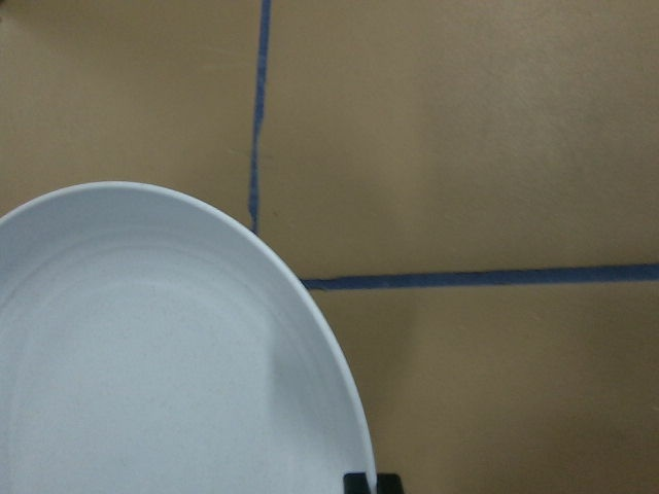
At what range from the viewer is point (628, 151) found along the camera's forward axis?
299 millimetres

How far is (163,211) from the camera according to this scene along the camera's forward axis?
0.184 meters

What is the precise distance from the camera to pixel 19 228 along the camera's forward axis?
0.189 m

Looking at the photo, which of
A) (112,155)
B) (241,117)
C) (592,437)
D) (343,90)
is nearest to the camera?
(592,437)

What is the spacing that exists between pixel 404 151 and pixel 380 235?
65mm

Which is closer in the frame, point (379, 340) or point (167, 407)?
point (167, 407)

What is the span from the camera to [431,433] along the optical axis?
0.309m

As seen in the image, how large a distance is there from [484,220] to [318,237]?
123 mm

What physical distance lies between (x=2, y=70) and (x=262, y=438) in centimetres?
61.6

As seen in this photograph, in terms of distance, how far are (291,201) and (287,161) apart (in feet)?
0.116

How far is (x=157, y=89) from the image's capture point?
468mm

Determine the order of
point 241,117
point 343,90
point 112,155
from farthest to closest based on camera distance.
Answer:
point 112,155 > point 241,117 > point 343,90

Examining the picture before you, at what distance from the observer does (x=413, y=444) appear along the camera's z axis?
0.313m

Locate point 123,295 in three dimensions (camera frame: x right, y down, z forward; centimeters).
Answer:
(-8.7, 2.1, 20.1)

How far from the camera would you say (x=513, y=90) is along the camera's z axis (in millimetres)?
334

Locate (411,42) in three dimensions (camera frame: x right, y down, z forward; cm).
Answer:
(6.3, -15.8, 37.1)

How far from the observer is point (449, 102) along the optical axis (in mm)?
350

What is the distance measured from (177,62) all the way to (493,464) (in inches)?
17.18

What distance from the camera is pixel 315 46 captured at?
0.405 meters

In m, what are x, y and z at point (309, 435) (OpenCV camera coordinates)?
(-0.008, 0.069, 0.173)

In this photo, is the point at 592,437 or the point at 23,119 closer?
the point at 592,437

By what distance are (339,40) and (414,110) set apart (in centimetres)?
9.6

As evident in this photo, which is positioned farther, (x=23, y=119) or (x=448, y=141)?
(x=23, y=119)
